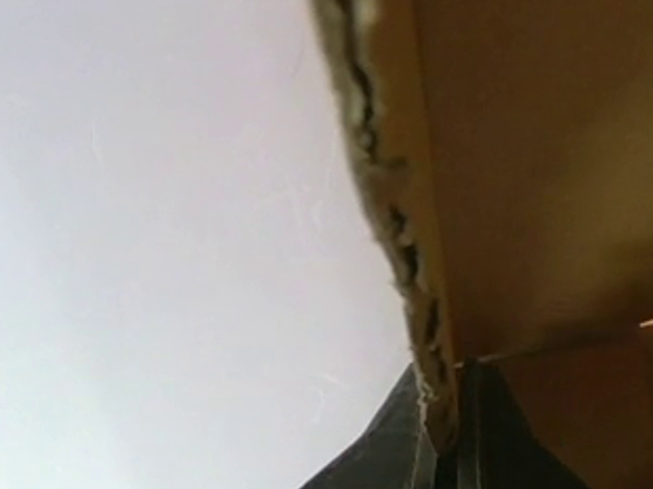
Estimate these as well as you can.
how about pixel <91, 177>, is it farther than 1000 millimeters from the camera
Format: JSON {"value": false}
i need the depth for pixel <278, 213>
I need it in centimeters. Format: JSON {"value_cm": 69.0}
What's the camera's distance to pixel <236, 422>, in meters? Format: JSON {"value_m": 0.711}
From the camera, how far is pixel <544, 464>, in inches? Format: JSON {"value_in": 3.7}
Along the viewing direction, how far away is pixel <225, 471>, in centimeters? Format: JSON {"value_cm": 71.6}
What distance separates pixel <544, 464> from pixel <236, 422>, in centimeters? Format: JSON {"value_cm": 63.3}
